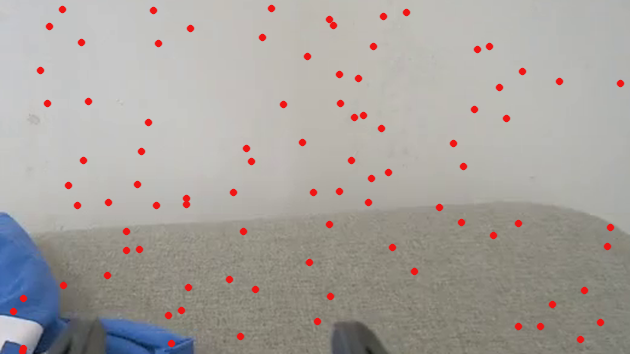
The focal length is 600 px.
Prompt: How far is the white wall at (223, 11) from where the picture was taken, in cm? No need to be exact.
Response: Roughly 47 cm.

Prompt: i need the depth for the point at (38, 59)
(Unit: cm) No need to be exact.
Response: 47 cm.

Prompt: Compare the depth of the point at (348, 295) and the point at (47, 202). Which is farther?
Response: I think the point at (47, 202).

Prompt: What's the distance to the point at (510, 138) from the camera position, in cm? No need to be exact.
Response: It's about 55 cm away.

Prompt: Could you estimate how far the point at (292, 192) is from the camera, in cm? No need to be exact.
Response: I'd estimate 55 cm.

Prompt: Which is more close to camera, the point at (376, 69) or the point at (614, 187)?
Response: It's the point at (376, 69).

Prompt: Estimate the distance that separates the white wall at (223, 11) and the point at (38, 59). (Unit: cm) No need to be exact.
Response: Roughly 15 cm.

